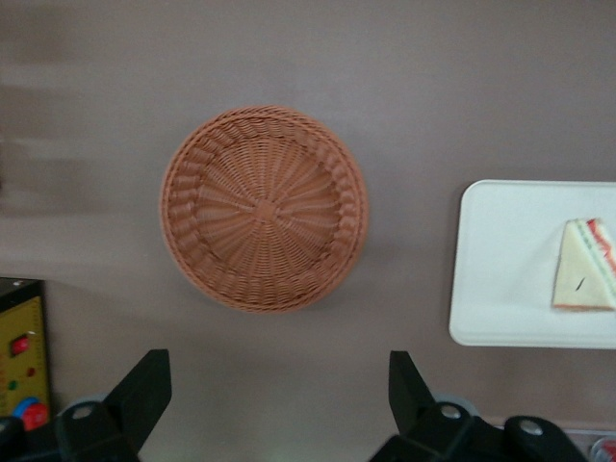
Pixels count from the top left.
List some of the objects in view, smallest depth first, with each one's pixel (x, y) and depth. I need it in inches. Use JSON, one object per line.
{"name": "brown wicker basket", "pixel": [264, 209], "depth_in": 22.3}
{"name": "yellow black control box", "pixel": [24, 377], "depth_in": 22.6}
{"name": "white rectangular tray", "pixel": [510, 232], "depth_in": 22.7}

